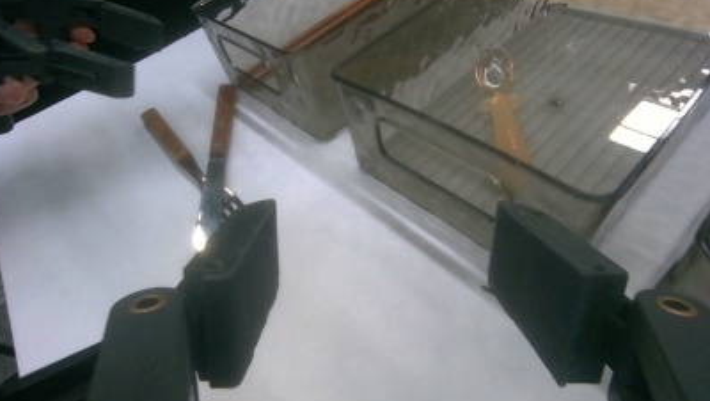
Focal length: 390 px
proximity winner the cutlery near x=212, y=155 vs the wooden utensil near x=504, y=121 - the wooden utensil
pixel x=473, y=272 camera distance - 0.21 m
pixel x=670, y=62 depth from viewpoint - 0.28 m
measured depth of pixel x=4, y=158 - 0.36 m
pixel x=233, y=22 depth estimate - 0.35 m
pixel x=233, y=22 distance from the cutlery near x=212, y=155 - 0.14 m
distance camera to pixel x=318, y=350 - 0.20 m
